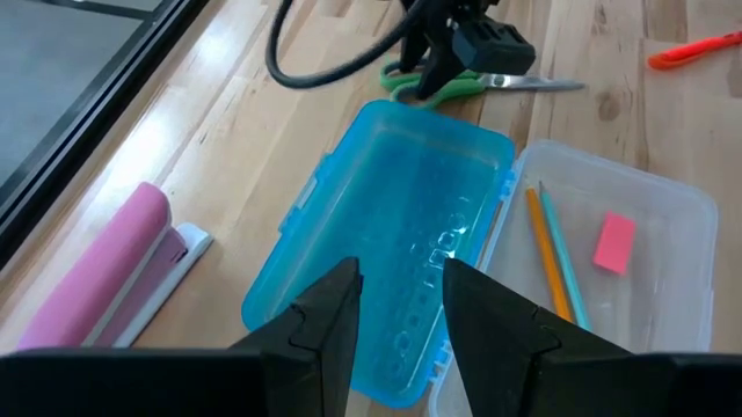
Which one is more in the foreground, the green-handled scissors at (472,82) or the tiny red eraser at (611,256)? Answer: The tiny red eraser.
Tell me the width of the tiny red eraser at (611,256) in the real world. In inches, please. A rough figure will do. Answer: 1 inch.
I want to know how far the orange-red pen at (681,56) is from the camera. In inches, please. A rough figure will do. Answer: 14 inches.
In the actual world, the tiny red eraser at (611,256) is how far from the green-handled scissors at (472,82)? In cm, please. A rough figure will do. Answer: 20 centimetres.
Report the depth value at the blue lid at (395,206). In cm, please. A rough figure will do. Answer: 32 centimetres.
